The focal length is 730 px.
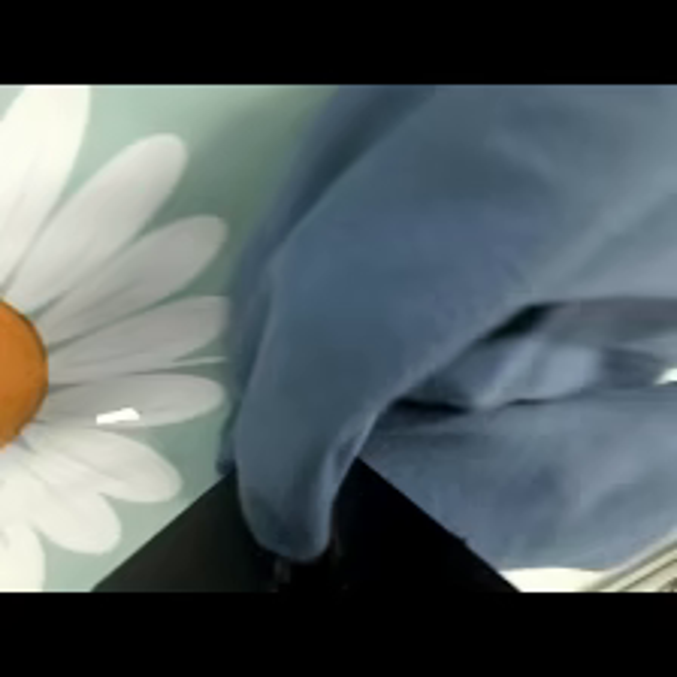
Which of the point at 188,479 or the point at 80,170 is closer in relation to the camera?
the point at 80,170

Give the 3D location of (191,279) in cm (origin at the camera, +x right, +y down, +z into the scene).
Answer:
(-2.5, -1.4, 14.8)

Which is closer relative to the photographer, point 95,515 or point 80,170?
point 80,170

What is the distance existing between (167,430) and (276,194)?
0.058m

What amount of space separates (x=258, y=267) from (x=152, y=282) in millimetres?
22

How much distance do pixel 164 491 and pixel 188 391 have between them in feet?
0.090

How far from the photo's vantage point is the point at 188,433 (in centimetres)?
16.8

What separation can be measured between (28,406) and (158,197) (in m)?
0.047

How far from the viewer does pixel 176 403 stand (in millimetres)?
161

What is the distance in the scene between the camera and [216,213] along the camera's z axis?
144 millimetres

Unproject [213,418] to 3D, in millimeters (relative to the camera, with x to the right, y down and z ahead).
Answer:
(-24, 16, 169)

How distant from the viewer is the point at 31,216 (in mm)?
123

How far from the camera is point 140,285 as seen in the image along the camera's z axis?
0.466 ft

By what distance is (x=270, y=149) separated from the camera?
0.144 metres

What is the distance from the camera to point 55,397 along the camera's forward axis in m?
0.142

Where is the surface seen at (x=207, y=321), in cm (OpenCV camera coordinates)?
(-2.3, -0.6, 15.5)

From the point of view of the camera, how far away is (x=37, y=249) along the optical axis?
126 mm

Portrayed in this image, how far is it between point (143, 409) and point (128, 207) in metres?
0.046

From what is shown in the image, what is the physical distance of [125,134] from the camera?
0.417ft

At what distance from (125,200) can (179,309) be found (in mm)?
27
